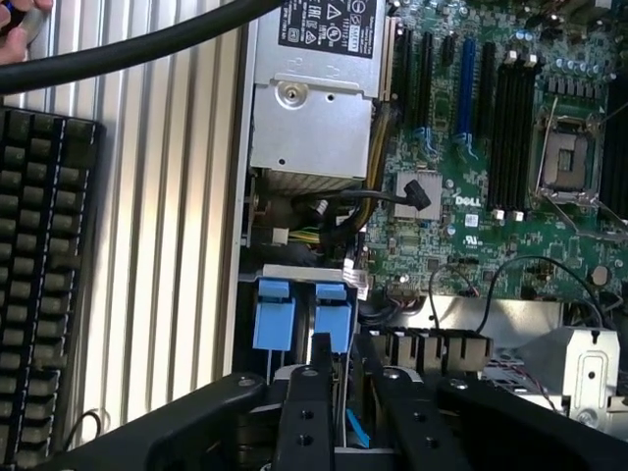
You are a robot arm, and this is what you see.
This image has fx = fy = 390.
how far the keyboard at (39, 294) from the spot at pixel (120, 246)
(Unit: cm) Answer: 7.3 centimeters
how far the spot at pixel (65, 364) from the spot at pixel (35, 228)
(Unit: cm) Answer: 11.9 centimeters
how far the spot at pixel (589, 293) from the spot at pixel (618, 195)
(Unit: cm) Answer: 10.6 centimeters
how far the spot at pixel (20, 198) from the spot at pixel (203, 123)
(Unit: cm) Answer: 16.3 centimeters
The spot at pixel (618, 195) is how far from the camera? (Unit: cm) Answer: 39.4 centimeters
